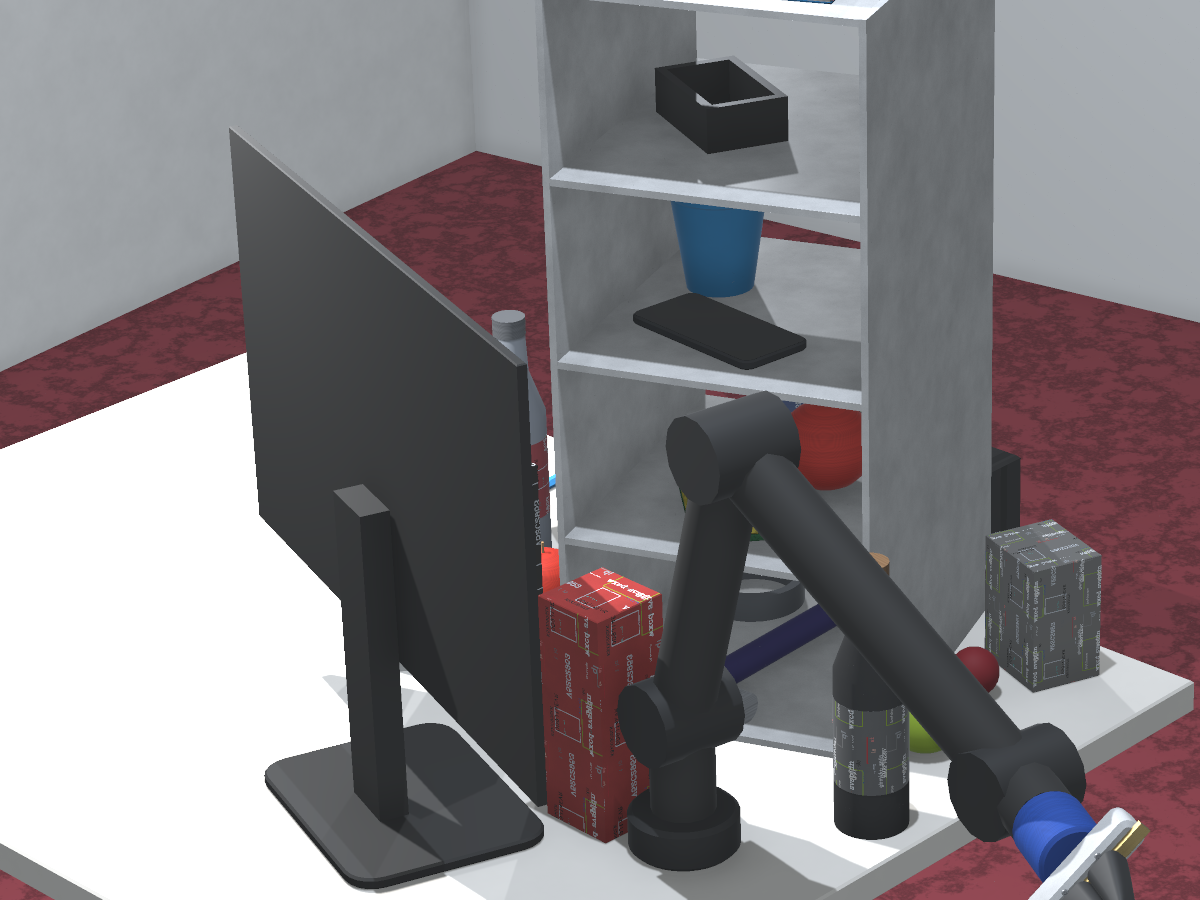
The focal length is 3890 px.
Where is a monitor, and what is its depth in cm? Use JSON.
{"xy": [395, 532], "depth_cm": 300.9}
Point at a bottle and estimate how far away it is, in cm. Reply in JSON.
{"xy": [868, 748], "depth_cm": 304.2}
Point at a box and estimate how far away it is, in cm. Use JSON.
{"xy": [584, 690], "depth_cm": 304.2}
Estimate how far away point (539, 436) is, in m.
3.511
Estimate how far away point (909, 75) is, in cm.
303.3
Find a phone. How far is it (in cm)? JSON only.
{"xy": [720, 331], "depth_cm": 317.7}
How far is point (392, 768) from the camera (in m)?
3.095
